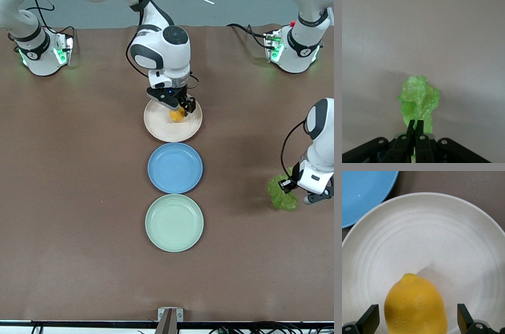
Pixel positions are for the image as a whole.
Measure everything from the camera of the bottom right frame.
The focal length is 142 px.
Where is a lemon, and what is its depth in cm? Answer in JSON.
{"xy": [415, 310], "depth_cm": 13.0}
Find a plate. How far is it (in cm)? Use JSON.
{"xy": [463, 251], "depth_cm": 17.3}
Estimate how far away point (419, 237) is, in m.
0.18
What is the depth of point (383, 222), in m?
0.17
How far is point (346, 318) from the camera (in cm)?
16.9
